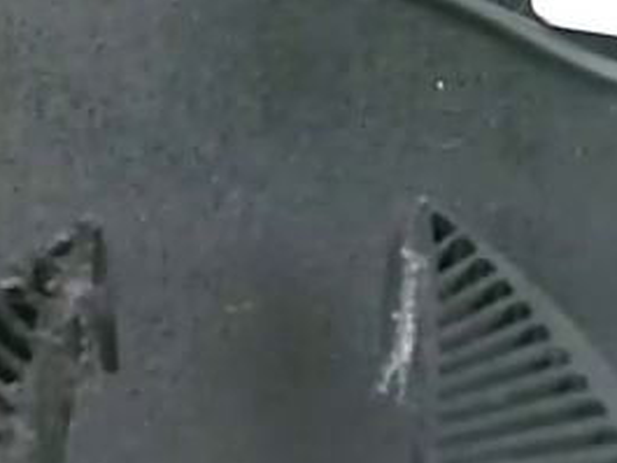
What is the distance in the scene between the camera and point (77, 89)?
0.505 ft

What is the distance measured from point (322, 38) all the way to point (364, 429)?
0.068m

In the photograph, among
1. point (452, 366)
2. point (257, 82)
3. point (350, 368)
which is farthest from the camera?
point (350, 368)

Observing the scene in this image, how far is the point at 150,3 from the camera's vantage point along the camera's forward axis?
152 mm

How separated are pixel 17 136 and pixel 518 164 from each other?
81 mm

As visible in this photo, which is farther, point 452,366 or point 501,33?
point 501,33

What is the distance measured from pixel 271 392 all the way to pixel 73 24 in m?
0.070

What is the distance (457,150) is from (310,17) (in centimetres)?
3.3

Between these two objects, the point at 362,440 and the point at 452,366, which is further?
the point at 362,440

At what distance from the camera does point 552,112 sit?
0.575ft

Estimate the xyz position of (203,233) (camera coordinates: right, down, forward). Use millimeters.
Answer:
(-16, 0, 167)

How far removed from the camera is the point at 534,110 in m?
0.174

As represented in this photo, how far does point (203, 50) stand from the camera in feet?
0.514

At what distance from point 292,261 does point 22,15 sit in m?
0.058

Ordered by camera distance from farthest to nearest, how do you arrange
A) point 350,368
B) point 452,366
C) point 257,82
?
point 350,368
point 257,82
point 452,366

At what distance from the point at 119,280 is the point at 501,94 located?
0.222ft

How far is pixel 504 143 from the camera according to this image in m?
0.175

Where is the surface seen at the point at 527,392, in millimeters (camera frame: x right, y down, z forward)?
(20, 15, 102)

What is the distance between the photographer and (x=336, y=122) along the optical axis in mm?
166

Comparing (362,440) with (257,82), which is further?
(362,440)

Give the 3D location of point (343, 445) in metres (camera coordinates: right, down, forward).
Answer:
(0.006, 0.036, 0.187)

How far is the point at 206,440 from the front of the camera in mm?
180

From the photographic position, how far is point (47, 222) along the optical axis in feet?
0.524
